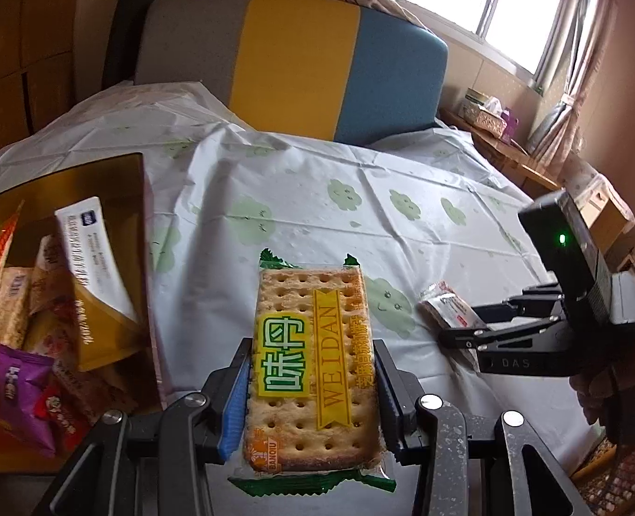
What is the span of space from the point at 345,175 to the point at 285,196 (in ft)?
0.39

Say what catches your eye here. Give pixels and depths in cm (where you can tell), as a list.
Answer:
- tablecloth [313, 204]: 32.7 cm
- purple packet [21, 398]
- cracker pack [311, 372]: 9.8 cm
- gold box [94, 185]: 23.2 cm

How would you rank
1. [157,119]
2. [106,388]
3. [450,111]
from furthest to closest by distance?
[450,111] → [157,119] → [106,388]

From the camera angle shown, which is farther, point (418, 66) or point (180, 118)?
point (418, 66)

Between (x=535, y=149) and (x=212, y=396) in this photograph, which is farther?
(x=535, y=149)

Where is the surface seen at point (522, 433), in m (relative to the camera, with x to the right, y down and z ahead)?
(0.057, 0.048, 0.053)

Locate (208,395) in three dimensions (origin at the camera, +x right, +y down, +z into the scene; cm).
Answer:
(-3.3, 4.2, 7.7)

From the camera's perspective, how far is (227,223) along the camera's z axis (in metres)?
0.27

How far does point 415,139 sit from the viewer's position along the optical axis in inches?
36.23

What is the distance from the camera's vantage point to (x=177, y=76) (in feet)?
2.46

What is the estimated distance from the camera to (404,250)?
31.2 cm

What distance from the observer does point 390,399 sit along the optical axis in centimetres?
8.1

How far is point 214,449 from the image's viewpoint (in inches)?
2.38

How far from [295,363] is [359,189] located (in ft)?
1.05

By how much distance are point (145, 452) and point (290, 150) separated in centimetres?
39.1

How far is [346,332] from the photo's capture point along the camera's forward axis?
0.364 ft

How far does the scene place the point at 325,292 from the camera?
12.6 centimetres

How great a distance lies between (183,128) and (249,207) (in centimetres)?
25.4
